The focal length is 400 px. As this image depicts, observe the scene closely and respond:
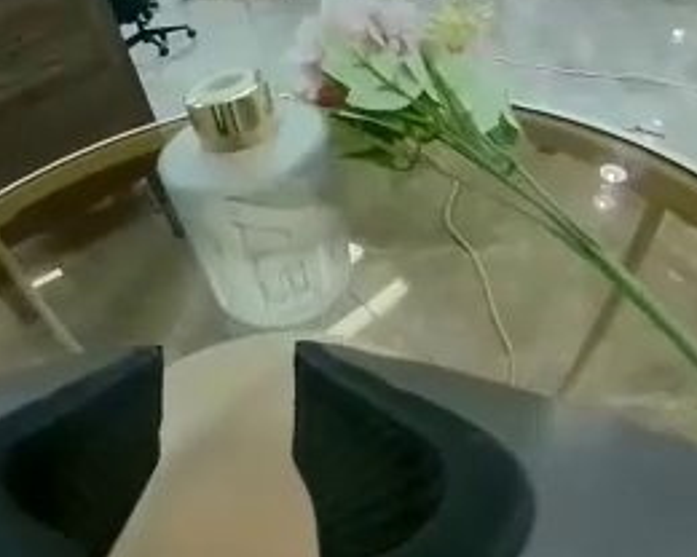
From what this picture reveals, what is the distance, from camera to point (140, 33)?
2188 millimetres

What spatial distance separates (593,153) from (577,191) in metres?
0.024

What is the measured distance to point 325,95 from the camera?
204 millimetres

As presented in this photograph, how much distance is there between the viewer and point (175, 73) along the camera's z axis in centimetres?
176.4

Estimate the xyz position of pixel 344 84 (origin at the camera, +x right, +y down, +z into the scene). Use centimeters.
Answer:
(0.1, -9.7, 19.1)

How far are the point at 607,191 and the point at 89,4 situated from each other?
2.400 feet

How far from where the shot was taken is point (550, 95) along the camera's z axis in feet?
3.588

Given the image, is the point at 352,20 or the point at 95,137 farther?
the point at 95,137

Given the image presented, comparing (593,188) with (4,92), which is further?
(4,92)

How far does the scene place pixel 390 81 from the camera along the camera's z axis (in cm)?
19.1

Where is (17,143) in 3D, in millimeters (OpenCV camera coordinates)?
(-556, -200, 510)

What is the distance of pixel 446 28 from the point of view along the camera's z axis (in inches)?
8.67

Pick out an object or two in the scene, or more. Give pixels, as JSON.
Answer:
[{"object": "long flower stem", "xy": [615, 271]}, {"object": "clear glass bottle", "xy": [250, 207]}, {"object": "round glass table", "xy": [660, 354]}]

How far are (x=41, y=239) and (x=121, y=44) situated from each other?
0.448 meters

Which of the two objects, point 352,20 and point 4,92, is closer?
point 352,20

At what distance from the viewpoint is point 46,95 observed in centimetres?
50.2

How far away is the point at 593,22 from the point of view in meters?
1.412
